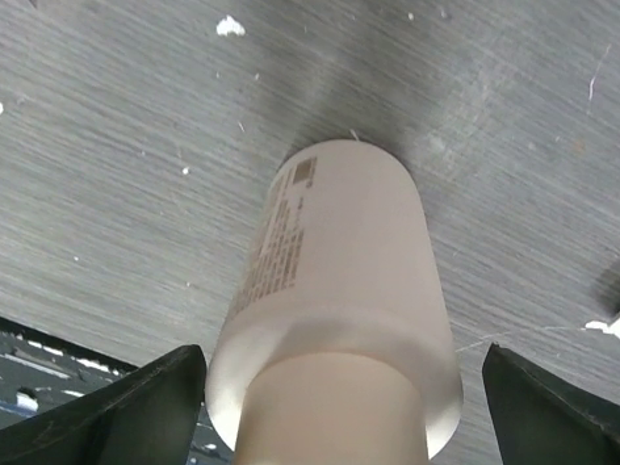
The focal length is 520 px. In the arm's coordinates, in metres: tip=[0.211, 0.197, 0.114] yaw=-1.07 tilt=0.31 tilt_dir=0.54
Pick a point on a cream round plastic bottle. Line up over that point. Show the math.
Cream round plastic bottle: at (332, 315)
Going straight down, the gripper lands at: (348, 212)
Gap right in the picture ≈ -0.002 m
Gap up in the picture ≈ 0.024 m (measured in the arm's xy plane; from this camera angle, the point appears below the landing spot)
Picture right, in the arm's axes = (cos(yaw), sin(yaw)) = (cos(-1.07), sin(-1.07)) = (0.480, -0.877)
Picture up, in the arm's axes = (-sin(yaw), cos(yaw)) = (0.877, 0.480)
Move = gap right × picture right + gap up × picture up = -0.002 × (0.480, -0.877) + 0.024 × (0.877, 0.480) = (0.020, 0.013) m
Target = tip + move = (0.211, 0.197) + (0.020, 0.013) = (0.231, 0.210) m
Distance to move = √(0.020² + 0.013²) = 0.024 m
Already lined up (within 0.02 m)? 0.024 ≥ 0.02, so no
